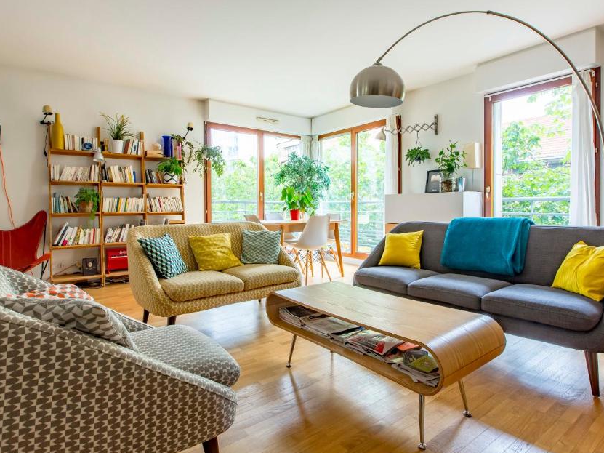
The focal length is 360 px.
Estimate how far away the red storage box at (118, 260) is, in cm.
478.9
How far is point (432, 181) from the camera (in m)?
4.90
